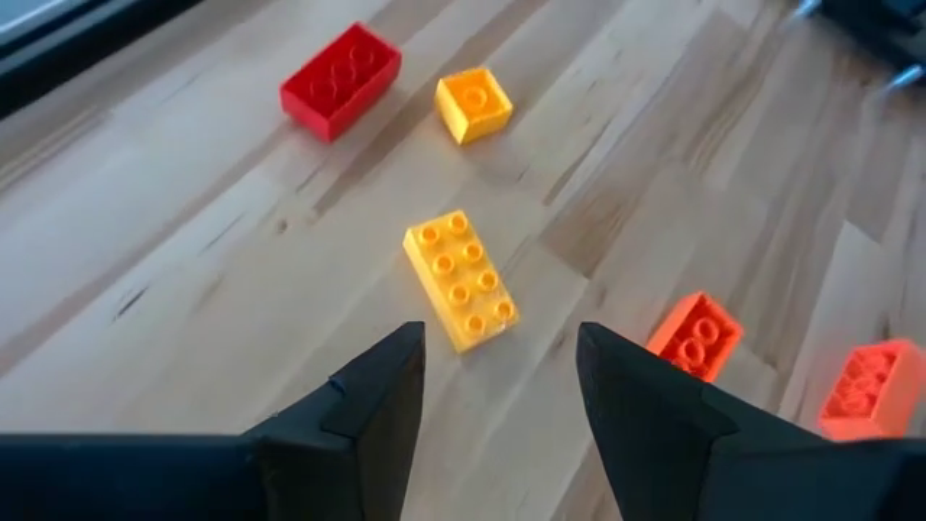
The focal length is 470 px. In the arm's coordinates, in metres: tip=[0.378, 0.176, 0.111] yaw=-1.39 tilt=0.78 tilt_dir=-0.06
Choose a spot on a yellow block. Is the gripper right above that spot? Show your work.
Yellow block: pixel (460, 280)
Where the gripper would land: (428, 406)
Error right in the image ~ 0.012 m
Error up in the image ~ 0.058 m
Image right, in the arm's axes = (cos(yaw), sin(yaw)) = (cos(-1.39), sin(-1.39)) = (0.180, -0.984)
Image up, in the arm's axes = (-sin(yaw), cos(yaw)) = (0.984, 0.180)
Move = error right * image right + error up * image up = 0.012 * (0.180, -0.984) + 0.058 * (0.984, 0.180) = (0.059, -0.001) m
New position = tip + move = (0.378, 0.176) + (0.059, -0.001) = (0.437, 0.175) m
Length of the move = sqrt(0.059**2 + (-0.001)**2) = 0.059 m
Lined up (within 0.02 m)? 0.059 >= 0.02, so no
